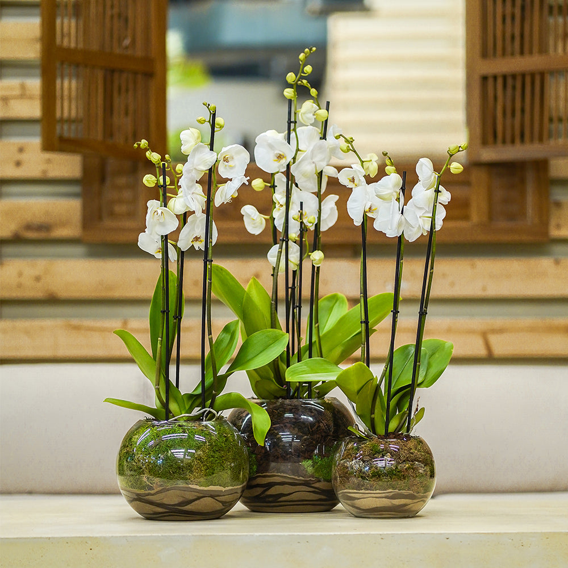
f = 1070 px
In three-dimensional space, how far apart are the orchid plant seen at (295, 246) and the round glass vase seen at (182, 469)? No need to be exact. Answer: 0.5 meters
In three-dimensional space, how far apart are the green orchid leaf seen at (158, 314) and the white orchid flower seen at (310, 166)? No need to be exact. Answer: 0.4 meters
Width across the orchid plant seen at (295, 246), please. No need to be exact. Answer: 0.4 meters
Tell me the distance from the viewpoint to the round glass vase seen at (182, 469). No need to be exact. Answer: 1.9 meters
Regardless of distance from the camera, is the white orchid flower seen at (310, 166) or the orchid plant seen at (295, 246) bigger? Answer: the orchid plant
